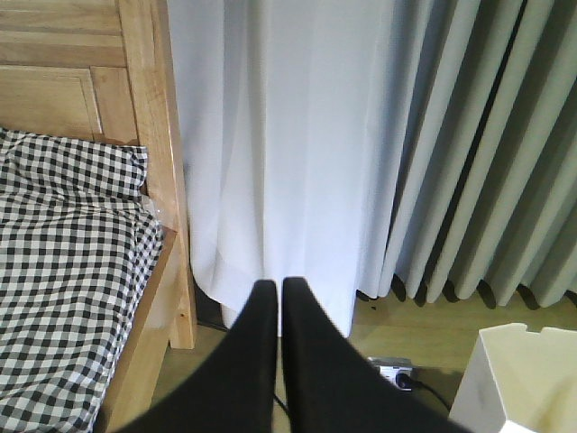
What's the depth of the point at [166, 105] in this frame?
A: 184.3 centimetres
B: 279.4 centimetres
C: 121.5 centimetres
D: 80.2 centimetres
Answer: D
So how far away from us is the point at [63, 77] in this picture?
A: 311.0 centimetres
B: 156.2 centimetres
C: 78.5 centimetres
Answer: C
If I drew a straight line from the point at [192, 253] to the point at [407, 346], how long would it be?
A: 249.2 centimetres
B: 486.3 centimetres
C: 65.5 centimetres
D: 127.7 centimetres
Answer: C
